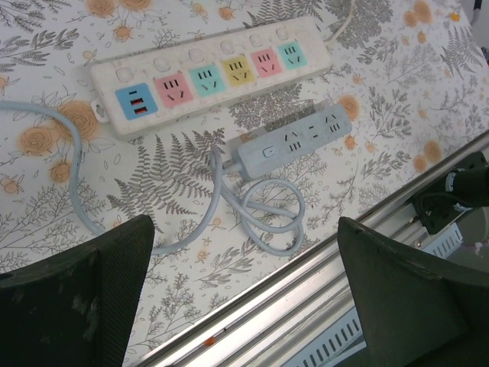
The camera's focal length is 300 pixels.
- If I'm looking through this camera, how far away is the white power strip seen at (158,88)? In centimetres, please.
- Around 32.2 centimetres.
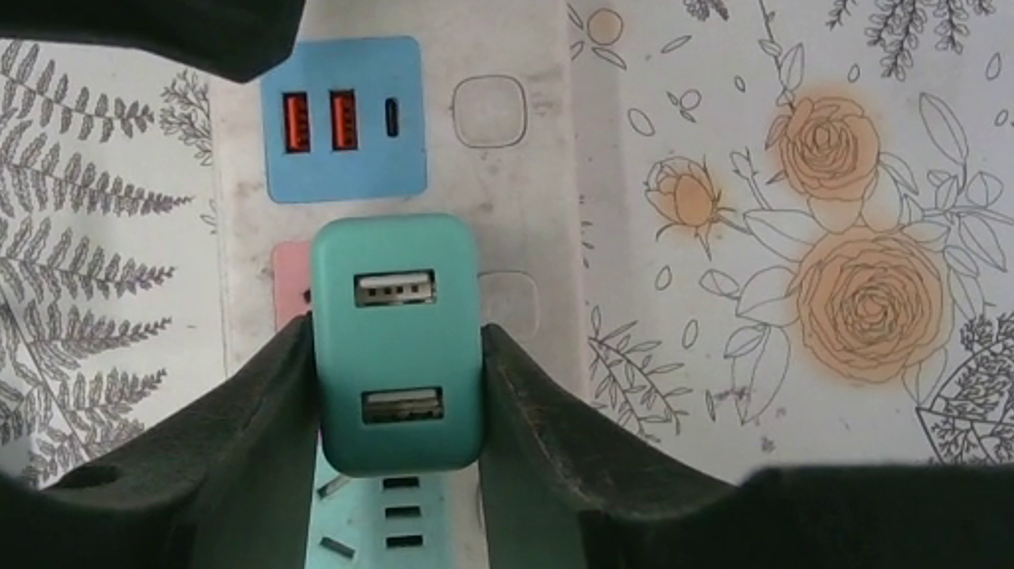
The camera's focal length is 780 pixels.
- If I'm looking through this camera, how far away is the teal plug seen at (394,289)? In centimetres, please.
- Around 12.4 centimetres.
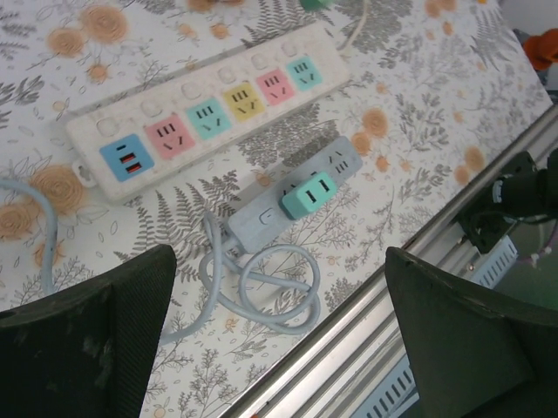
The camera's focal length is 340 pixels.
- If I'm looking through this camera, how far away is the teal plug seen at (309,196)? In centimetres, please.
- Around 31.1 centimetres.
